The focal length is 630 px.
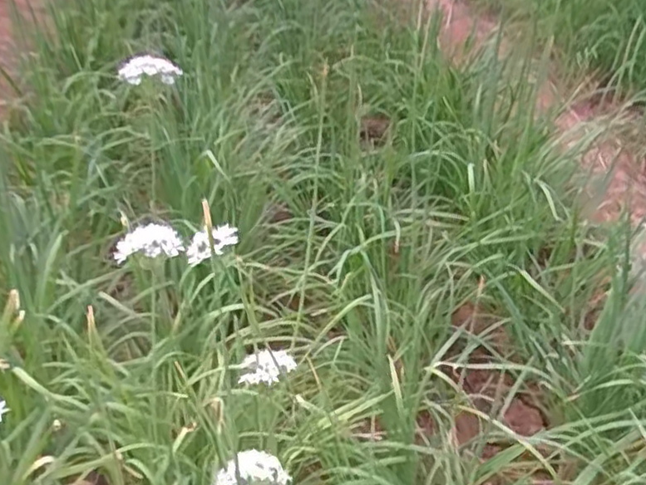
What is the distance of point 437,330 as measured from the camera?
781 mm

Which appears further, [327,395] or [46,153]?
[46,153]

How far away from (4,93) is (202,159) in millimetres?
446

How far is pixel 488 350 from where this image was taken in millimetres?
741

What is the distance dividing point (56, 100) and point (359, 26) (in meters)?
0.681

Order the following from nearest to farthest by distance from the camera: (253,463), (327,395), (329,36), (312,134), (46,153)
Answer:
(253,463)
(327,395)
(46,153)
(312,134)
(329,36)

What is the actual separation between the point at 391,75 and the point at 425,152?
0.293m

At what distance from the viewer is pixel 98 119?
923 mm

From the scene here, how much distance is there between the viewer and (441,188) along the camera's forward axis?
101.5 centimetres

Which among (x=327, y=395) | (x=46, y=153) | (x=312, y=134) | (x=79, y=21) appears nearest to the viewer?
(x=327, y=395)

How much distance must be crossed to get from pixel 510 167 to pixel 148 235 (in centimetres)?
62.0

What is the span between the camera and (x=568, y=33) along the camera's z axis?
165.8 centimetres

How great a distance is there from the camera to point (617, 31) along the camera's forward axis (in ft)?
4.973

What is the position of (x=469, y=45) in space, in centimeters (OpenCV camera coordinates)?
(27.5, -37.1, 117.6)

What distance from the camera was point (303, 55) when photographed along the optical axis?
1334mm

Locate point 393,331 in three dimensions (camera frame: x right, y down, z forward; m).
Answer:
(0.085, 0.108, 0.756)

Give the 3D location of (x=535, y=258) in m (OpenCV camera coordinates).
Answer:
(0.267, 0.020, 0.788)

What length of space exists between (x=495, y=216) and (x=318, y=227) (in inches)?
9.07

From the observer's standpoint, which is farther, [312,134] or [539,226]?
[312,134]

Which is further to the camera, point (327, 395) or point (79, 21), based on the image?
point (79, 21)

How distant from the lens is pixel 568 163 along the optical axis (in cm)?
94.4

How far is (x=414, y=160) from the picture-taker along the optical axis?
3.115 feet

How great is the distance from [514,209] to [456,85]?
39.6 cm
